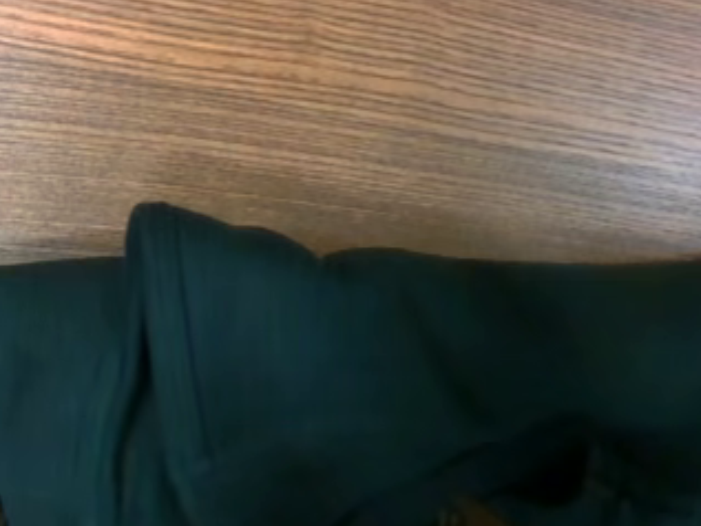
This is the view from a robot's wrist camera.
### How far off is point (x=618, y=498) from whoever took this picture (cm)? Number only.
28.8

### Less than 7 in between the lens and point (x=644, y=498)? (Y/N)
N

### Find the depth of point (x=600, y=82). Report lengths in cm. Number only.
28.4

